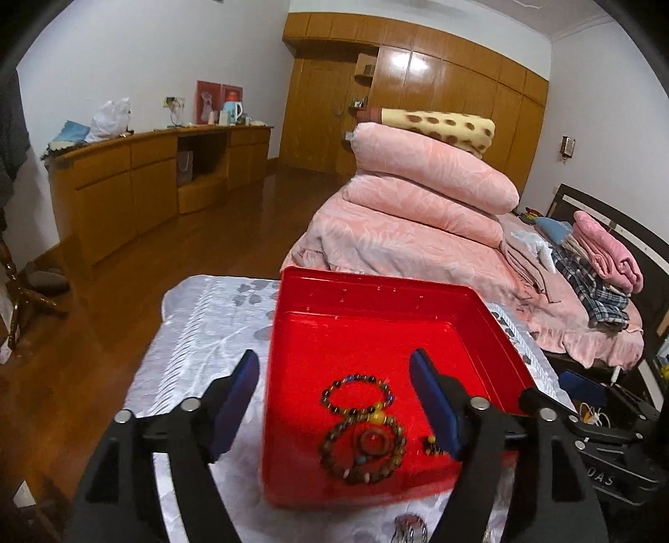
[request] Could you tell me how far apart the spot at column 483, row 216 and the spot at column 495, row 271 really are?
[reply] 231 millimeters.
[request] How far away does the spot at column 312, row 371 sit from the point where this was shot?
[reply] 251 millimeters.
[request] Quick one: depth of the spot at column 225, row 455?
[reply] 157 millimeters.
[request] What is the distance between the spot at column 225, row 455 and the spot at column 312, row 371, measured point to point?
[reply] 123 millimeters.
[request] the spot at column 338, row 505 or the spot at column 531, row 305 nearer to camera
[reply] The spot at column 338, row 505.
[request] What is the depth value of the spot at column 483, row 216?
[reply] 819 millimeters.
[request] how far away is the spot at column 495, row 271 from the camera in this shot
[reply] 725 millimeters.
